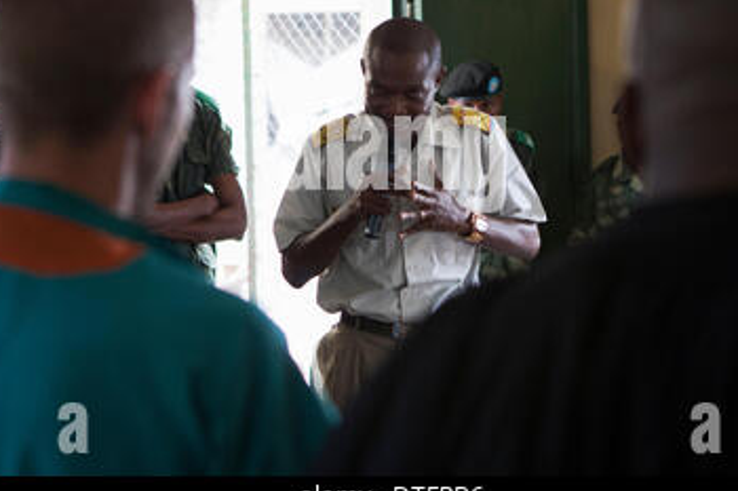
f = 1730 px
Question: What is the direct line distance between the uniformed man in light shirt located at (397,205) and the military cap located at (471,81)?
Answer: 114 cm

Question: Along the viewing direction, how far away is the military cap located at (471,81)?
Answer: 485 cm

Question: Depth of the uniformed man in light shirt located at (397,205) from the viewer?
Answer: 378 cm

